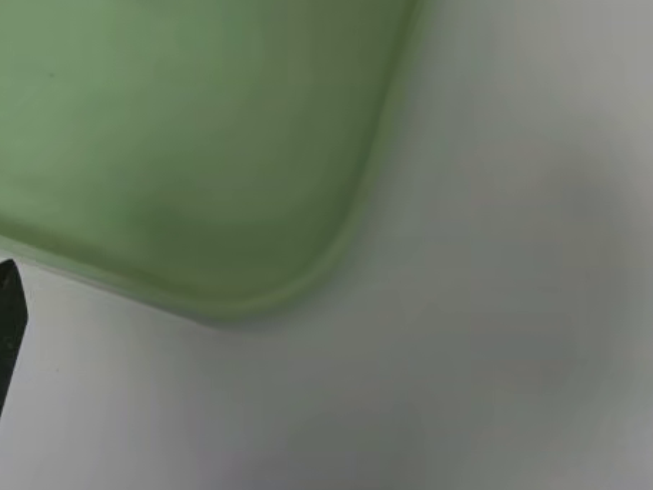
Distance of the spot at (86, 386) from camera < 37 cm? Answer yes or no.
Yes
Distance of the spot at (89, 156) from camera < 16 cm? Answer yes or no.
No
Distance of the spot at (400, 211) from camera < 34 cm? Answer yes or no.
Yes
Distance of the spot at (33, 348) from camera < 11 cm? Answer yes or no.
No
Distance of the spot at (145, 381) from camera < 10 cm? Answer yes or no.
No
